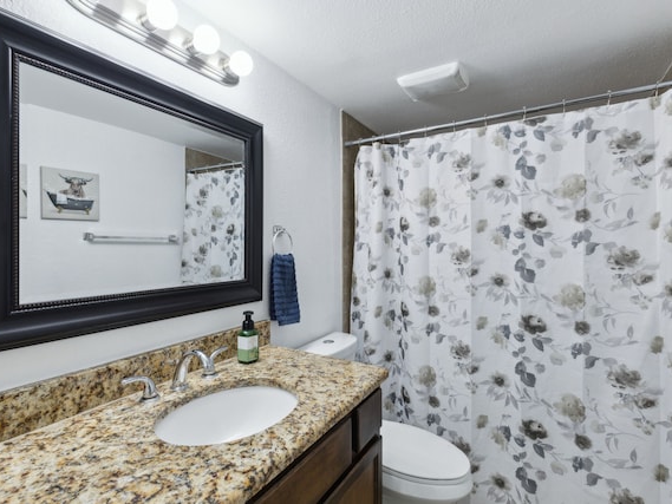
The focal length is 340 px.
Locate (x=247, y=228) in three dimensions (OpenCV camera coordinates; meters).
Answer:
(-0.36, -0.10, 1.37)

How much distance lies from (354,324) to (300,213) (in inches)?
31.0

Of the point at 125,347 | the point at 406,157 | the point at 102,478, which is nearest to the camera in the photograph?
the point at 102,478

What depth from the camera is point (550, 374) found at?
1568 millimetres

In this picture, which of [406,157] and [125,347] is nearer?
[125,347]

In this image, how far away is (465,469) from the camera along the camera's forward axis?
53.7 inches

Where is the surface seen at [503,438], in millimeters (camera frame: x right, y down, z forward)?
(801, 894, 1669)

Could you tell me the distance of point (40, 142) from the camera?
80cm

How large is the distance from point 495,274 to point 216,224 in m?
1.30

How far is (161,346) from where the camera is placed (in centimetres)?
106

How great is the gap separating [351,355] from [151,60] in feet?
4.95

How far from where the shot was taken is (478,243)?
1.72 meters

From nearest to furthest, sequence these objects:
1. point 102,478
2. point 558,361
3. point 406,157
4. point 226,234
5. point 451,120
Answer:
point 102,478 → point 226,234 → point 558,361 → point 406,157 → point 451,120

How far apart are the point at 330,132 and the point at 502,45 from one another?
3.00 ft

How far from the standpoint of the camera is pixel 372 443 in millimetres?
1099

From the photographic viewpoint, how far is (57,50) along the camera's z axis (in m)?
0.82

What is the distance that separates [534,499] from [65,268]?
208cm

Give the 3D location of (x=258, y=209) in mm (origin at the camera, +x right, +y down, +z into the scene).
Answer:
(-324, -176, 1405)

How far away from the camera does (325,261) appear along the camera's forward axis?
1.92 meters

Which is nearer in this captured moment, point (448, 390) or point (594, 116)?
point (594, 116)

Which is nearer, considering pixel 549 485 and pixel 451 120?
pixel 549 485

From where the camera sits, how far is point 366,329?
6.60 feet

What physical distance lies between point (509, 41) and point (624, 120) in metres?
0.57
